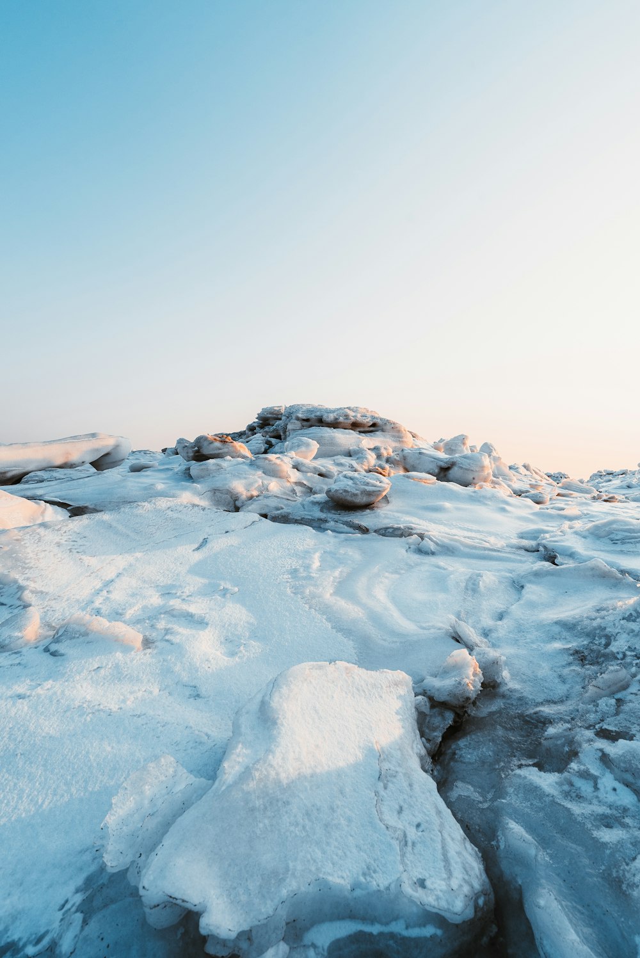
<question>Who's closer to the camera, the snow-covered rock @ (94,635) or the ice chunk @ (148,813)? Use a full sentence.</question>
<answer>Between the snow-covered rock @ (94,635) and the ice chunk @ (148,813), the one more in the foreground is the ice chunk.</answer>
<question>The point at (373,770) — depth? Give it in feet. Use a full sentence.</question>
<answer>From where the picture was taken, the point at (373,770) is about 5.5 ft away.</answer>
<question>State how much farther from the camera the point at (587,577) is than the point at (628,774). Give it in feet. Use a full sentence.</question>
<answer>Along the optical axis, the point at (587,577) lies beyond the point at (628,774) by 4.6 ft.</answer>
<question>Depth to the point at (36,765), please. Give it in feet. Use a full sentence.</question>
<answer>Seen from the camera, the point at (36,765) lies at a depth of 5.9 ft.</answer>
